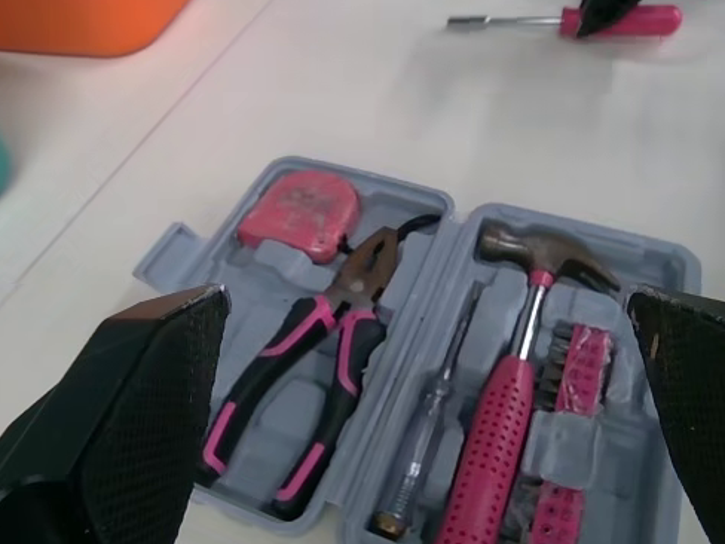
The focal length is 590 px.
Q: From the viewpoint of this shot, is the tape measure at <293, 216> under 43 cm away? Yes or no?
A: Yes
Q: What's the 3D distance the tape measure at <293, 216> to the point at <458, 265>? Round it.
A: Approximately 10 cm
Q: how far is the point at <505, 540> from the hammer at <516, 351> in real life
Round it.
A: Approximately 8 cm
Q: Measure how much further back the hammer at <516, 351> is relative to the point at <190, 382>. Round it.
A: Approximately 19 cm
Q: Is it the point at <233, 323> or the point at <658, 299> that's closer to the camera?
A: The point at <658, 299>
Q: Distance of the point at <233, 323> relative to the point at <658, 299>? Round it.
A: Approximately 24 cm
